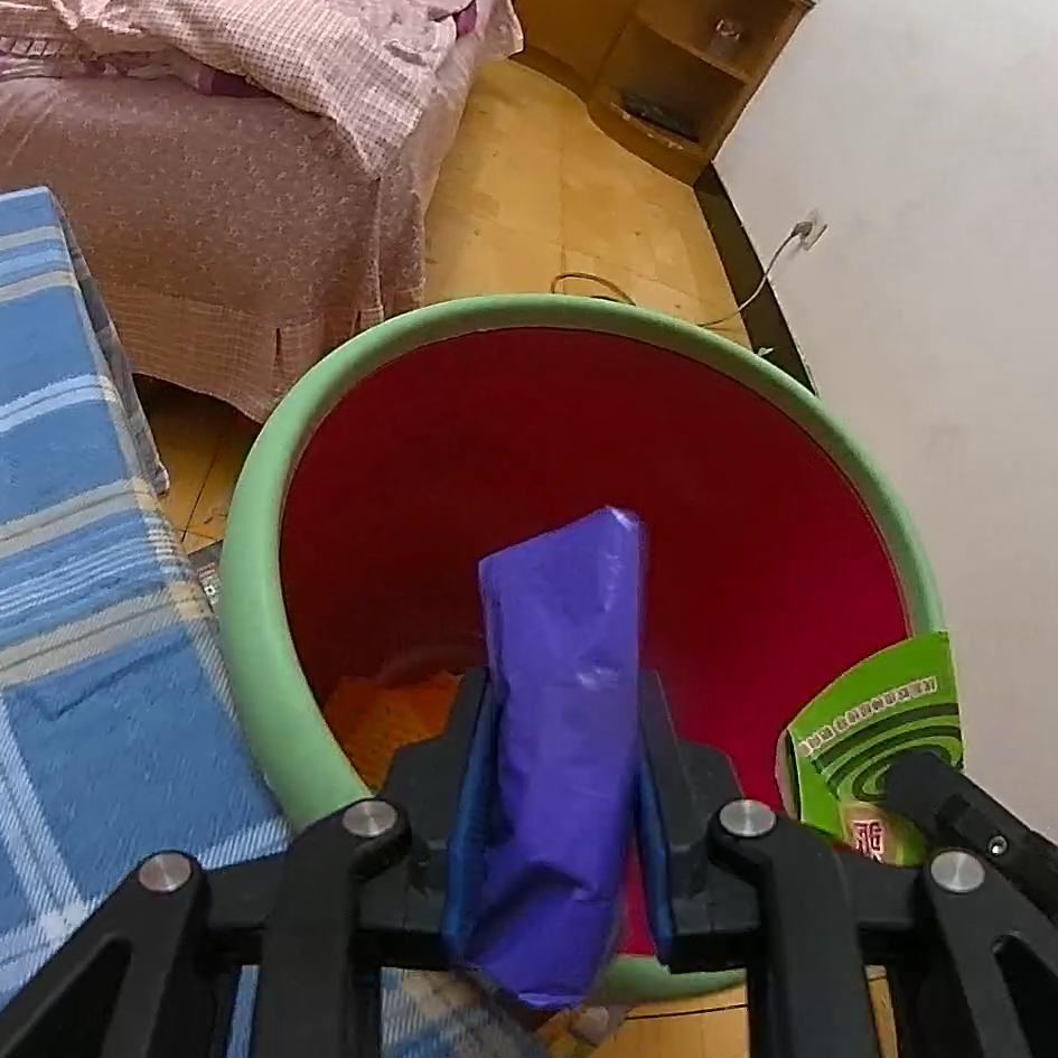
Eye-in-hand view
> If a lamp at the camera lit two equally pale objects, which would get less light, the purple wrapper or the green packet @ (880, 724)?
The green packet
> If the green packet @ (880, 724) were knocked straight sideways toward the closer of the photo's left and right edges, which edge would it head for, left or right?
Right
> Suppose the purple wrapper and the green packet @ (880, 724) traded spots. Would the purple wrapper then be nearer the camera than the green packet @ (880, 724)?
No
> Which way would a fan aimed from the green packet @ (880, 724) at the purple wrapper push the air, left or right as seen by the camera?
Left
